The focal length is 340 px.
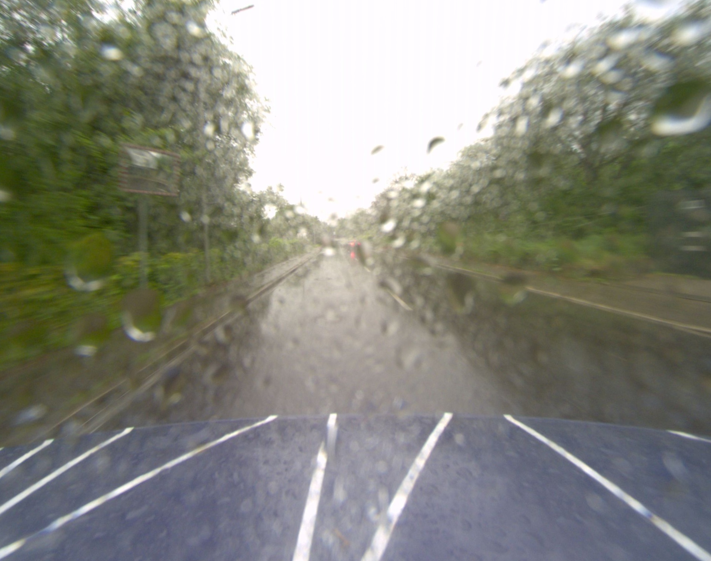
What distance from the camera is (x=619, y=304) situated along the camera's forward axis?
319 inches

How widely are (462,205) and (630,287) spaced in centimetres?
1321

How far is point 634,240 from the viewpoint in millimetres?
11885

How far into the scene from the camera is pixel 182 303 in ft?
26.5

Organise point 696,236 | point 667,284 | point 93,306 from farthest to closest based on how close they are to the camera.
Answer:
point 667,284, point 696,236, point 93,306

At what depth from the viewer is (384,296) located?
33.1ft

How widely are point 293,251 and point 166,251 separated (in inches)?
765

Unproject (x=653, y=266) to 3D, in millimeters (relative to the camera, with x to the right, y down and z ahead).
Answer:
(8367, -459, 10226)

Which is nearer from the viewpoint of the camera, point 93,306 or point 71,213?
point 71,213

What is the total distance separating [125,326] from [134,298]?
1089 mm

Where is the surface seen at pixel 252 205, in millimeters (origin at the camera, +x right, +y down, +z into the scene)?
(-5106, -3663, 16091)

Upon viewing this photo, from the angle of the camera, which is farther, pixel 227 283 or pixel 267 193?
pixel 267 193

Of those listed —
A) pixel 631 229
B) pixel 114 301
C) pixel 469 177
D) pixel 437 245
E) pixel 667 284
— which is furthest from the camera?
pixel 437 245

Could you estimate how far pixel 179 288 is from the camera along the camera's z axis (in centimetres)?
811

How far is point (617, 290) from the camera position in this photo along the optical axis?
32.1ft

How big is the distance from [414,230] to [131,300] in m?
39.6

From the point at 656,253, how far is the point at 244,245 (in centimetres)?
1359

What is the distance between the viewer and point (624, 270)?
33.7 feet

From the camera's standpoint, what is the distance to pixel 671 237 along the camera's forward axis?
9695 mm

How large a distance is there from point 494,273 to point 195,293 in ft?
35.6

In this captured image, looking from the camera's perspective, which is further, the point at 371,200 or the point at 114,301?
the point at 371,200

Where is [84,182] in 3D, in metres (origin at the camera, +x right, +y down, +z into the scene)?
(-7.07, -2.54, 8.18)

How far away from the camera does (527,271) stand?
13.3 m
